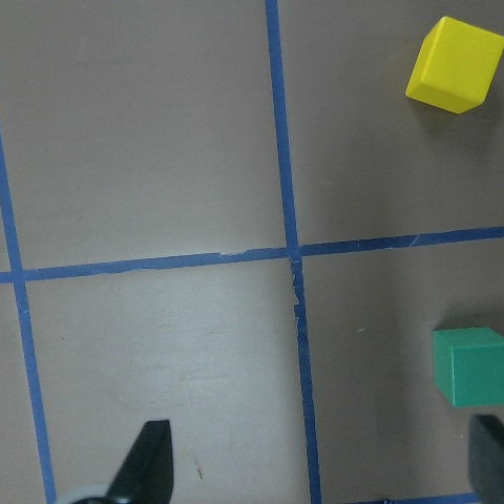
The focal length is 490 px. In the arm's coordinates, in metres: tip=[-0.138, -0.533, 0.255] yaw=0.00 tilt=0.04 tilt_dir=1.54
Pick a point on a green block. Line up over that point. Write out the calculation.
Green block: pixel (473, 359)
Going straight down, the gripper lands at: (295, 299)
Gap right in the image ≈ 0.134 m
Gap up in the image ≈ -0.040 m
Image right, in the arm's axes = (cos(yaw), sin(yaw)) = (cos(0.00), sin(0.00)) = (1.000, 0.000)
Image up, in the arm's axes = (-sin(yaw), cos(yaw)) = (0.000, 1.000)
Move = gap right × image right + gap up × image up = 0.134 × (1.000, 0.000) + (-0.040) × (0.000, 1.000) = (0.134, -0.040) m
New position = tip + move = (-0.138, -0.533) + (0.134, -0.040) = (-0.004, -0.573) m
Distance to move = √(0.134² + (-0.040)²) = 0.140 m
Lined up to begin with (within 0.02 m)? 0.140 ≥ 0.02, so no
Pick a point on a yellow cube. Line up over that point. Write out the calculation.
Yellow cube: pixel (459, 55)
Going straight down, the gripper lands at: (295, 299)
Gap right in the image ≈ 0.118 m
Gap up in the image ≈ 0.184 m
Image right, in the arm's axes = (cos(yaw), sin(yaw)) = (cos(0.00), sin(0.00)) = (1.000, 0.000)
Image up, in the arm's axes = (-sin(yaw), cos(yaw)) = (0.000, 1.000)
Move = gap right × image right + gap up × image up = 0.118 × (1.000, 0.000) + 0.184 × (0.000, 1.000) = (0.118, 0.184) m
New position = tip + move = (-0.138, -0.533) + (0.118, 0.184) = (-0.020, -0.349) m
Distance to move = √(0.118² + 0.184²) = 0.219 m
Lined up to begin with (within 0.02 m)? 0.219 ≥ 0.02, so no
